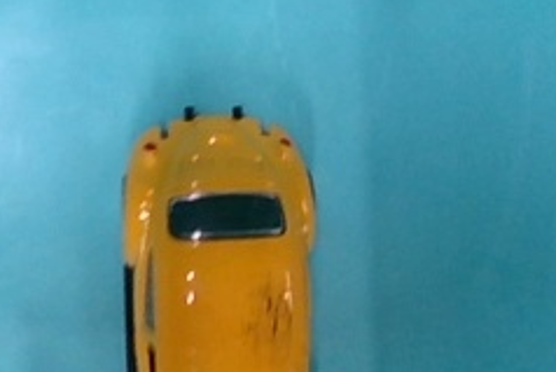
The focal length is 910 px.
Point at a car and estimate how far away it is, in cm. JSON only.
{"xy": [220, 190], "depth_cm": 19.8}
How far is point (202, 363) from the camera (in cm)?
19.5
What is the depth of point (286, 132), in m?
0.216
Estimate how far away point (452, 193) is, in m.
0.241
